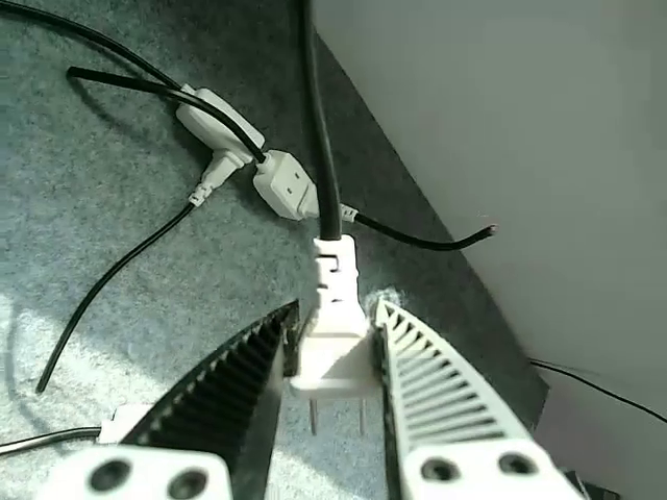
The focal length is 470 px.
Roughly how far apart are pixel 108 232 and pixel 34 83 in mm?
82

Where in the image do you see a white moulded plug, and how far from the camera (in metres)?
[331,359], 0.118 metres

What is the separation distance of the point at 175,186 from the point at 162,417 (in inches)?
8.82

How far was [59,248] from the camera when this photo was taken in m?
0.247

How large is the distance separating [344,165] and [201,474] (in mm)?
330

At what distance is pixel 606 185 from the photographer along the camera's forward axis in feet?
1.174

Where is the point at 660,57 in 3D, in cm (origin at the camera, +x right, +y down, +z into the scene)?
(18.5, -10.9, 26.5)

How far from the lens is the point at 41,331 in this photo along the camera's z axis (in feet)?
0.796

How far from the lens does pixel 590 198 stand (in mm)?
376

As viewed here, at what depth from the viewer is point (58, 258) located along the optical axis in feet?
0.810

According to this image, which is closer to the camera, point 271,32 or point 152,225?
point 152,225

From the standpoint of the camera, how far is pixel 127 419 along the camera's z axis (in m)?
0.274

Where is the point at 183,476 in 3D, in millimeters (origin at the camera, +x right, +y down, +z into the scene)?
(-23, 35, 73)

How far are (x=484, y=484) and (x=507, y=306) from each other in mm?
536

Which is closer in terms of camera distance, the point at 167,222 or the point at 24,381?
the point at 24,381

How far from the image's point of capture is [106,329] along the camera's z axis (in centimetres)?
26.5

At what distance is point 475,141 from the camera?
382 mm

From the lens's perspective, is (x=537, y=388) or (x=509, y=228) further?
(x=537, y=388)
